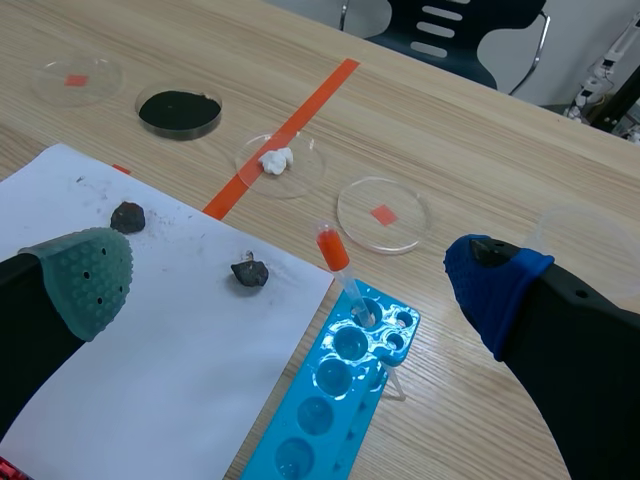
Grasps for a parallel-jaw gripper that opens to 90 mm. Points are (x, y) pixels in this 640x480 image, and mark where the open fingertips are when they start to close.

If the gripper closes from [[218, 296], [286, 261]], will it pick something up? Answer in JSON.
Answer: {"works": true}

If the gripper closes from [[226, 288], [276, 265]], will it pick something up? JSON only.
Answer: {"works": true}

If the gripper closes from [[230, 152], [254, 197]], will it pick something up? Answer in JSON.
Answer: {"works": false, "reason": "misses"}

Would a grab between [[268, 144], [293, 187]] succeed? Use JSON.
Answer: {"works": true}

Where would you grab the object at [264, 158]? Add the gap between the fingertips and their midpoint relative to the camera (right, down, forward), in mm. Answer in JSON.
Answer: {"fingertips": [[247, 181], [306, 149]], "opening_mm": 75, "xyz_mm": [-47, -72, 384]}

